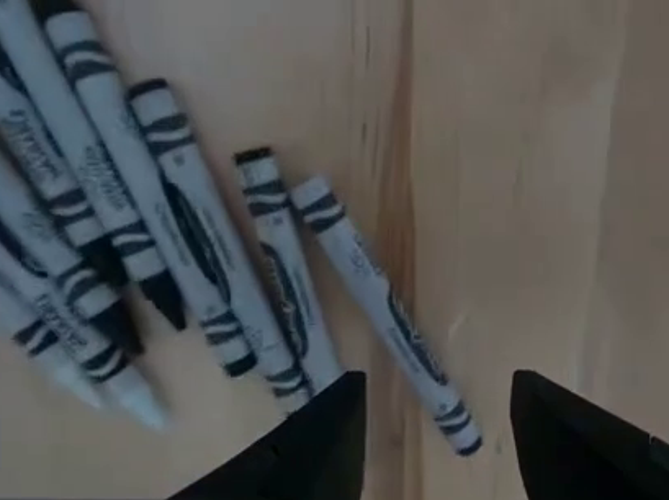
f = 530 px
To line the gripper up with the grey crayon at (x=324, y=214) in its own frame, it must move 0.03 metres up.
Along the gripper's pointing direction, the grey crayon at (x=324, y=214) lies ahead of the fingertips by 0.02 metres.
